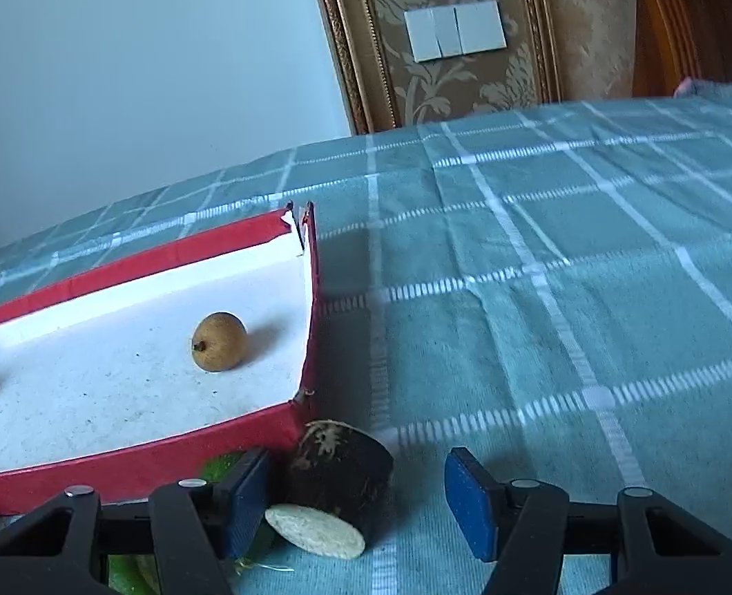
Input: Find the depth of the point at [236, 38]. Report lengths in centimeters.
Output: 77.7 cm
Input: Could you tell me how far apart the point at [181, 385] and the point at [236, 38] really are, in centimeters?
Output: 72.3 cm
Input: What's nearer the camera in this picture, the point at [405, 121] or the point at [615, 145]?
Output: the point at [615, 145]
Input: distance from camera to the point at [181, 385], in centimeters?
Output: 25.5 cm
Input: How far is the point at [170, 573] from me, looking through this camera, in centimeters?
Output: 6.1 cm
